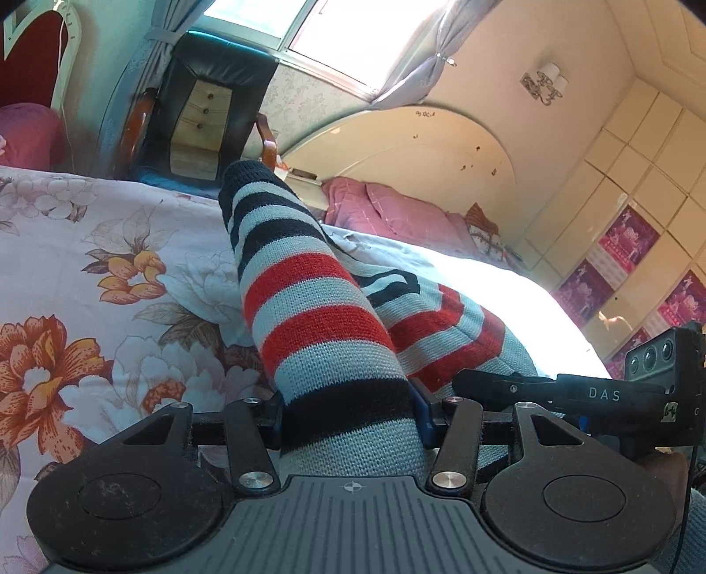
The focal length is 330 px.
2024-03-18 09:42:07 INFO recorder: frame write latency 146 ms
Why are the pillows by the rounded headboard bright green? They aren't green; the pillows by the headboard are pink.
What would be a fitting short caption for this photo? Gripper handling striped knitwear
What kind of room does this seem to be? A bedroom
Can you tell me which is farther away, the spot at (543, 137) or the spot at (294, 172)? The spot at (543, 137)
How far do you reckon the floral-printed bed sheet near (88, 282) is from the spot at (448, 139)? Roughly is fine. ~2.0 meters
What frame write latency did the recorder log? The recorder logged a frame write latency of 146 ms.
Give me the range from the camera to the floral-printed bed sheet near (88, 282). Roughly is fine. ~0.2 meters
Please tell me the depth of the spot at (129, 141) as seen from the camera. Roughly is fine. ~0.8 meters
